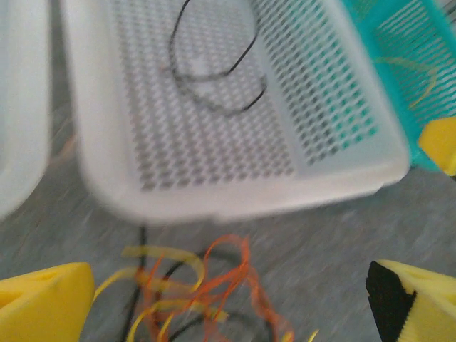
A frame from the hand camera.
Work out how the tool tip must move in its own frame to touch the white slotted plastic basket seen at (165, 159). Left: 5.7 cm, then down: 3.0 cm, then forward: 16.5 cm
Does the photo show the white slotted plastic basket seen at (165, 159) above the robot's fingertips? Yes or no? Yes
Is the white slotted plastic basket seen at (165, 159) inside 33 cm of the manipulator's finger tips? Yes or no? Yes
